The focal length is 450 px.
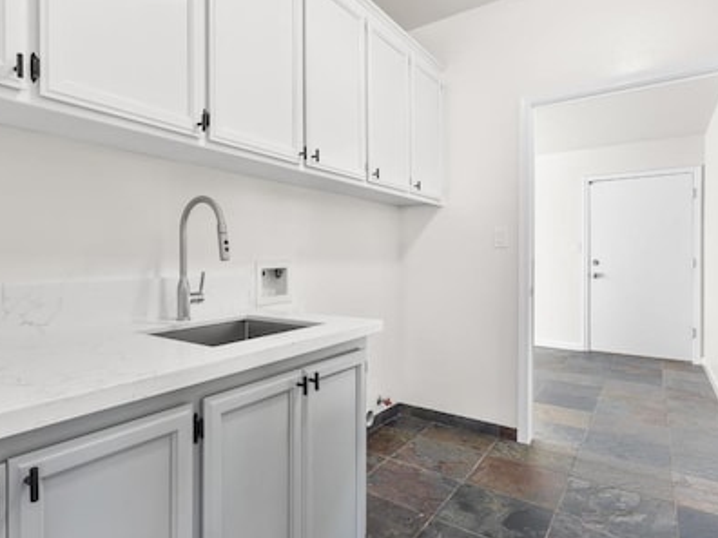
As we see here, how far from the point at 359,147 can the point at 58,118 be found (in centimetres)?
135

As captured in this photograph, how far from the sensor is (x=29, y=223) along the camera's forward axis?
119cm

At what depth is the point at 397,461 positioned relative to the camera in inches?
100

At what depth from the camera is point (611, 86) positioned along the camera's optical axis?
2663 mm

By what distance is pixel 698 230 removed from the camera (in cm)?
528

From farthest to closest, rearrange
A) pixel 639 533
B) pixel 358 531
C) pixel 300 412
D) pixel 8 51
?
1. pixel 639 533
2. pixel 358 531
3. pixel 300 412
4. pixel 8 51

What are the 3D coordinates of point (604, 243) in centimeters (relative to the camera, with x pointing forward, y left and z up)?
(570, -273, 30)

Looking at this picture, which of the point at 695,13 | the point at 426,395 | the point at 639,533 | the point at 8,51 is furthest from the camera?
the point at 426,395

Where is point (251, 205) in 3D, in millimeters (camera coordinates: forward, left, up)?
(1983, 504, 287)

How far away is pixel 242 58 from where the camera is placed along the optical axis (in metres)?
1.48

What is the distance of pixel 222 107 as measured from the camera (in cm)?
140

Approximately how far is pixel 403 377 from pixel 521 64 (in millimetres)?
2132

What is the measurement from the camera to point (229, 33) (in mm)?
1422

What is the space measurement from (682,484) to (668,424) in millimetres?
950

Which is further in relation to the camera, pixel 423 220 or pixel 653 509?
pixel 423 220

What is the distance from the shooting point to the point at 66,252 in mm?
1283

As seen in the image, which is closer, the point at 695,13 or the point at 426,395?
the point at 695,13

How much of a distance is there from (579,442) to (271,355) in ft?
8.12

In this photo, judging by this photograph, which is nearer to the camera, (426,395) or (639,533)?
(639,533)

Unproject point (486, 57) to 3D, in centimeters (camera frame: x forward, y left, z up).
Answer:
(299, -77, 134)

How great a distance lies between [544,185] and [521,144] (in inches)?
132

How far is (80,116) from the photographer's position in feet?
3.41

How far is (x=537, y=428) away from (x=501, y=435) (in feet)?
1.19
